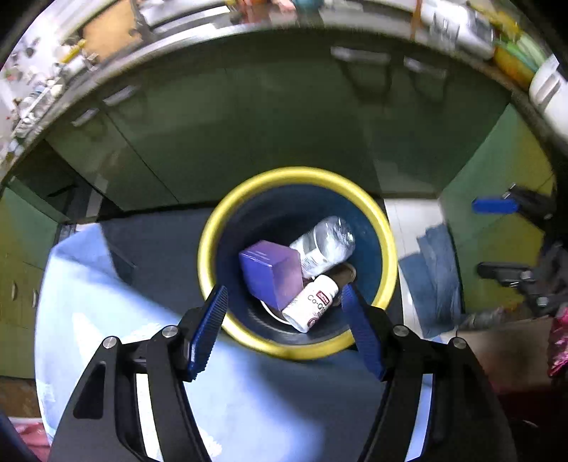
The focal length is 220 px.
[INFO] camera depth of the blue cloth at (117, 306) (millimeters): 179
[INFO] depth margin the point at (298, 50) over the purple box at (272, 277) (millimeters): 72
[INFO] the bin at (385, 245) depth value (millimeters): 237
[INFO] the point at (366, 174) distance to camera (millimeters): 792
